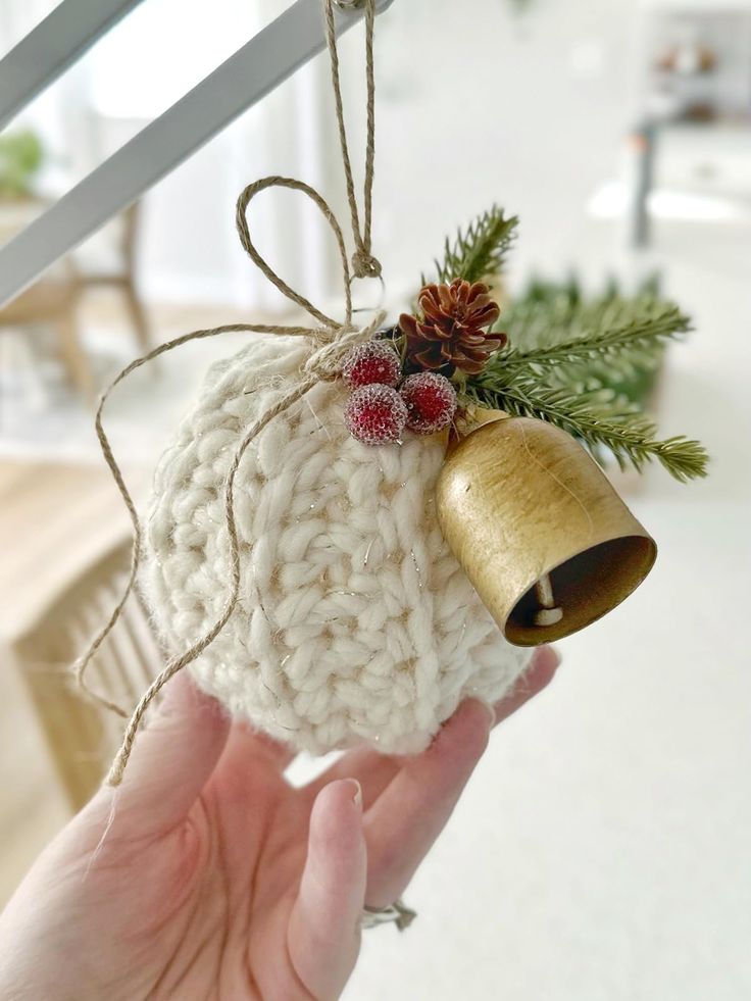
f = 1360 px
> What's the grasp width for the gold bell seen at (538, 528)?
about 3.9 cm
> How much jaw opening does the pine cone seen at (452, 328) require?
about 2.5 cm
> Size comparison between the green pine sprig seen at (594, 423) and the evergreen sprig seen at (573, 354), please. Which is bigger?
the evergreen sprig
